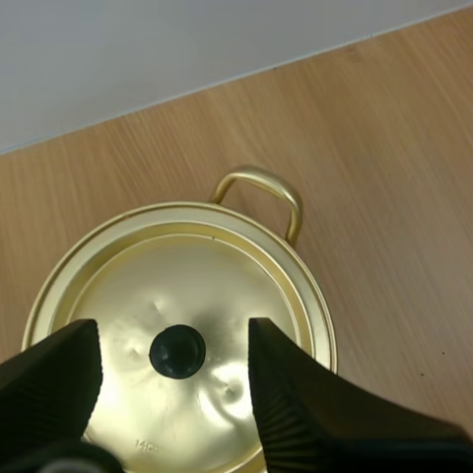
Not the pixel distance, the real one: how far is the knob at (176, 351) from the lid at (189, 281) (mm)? about 42mm
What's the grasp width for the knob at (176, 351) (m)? about 0.027m
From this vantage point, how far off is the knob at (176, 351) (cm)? about 18.4cm
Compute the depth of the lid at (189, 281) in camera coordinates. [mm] about 213mm
